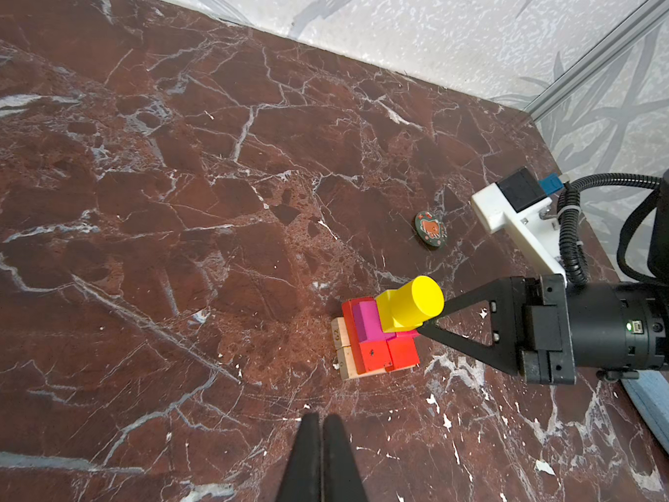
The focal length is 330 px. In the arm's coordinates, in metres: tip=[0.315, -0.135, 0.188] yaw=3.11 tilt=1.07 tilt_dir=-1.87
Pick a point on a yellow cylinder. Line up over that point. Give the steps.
Yellow cylinder: at (409, 304)
Going straight down, the gripper lands at: (213, 452)
Error right in the picture: about 0.114 m
Error up in the picture: about 0.089 m
Picture right, in the arm's axes = (cos(yaw), sin(yaw)) = (cos(3.11), sin(3.11)) = (-1.000, 0.032)
Picture up, in the arm's axes = (-sin(yaw), cos(yaw)) = (-0.032, -1.000)
Move = error right * picture right + error up * picture up = 0.114 * (-1.000, 0.032) + 0.089 * (-0.032, -1.000) = (-0.117, -0.085) m
New position = tip + move = (0.315, -0.135) + (-0.117, -0.085) = (0.198, -0.220) m
Length of the move = sqrt((-0.117)^2 + (-0.085)^2) = 0.145 m
Lined up before moving (within 0.02 m)? 0.145 >= 0.02, so no
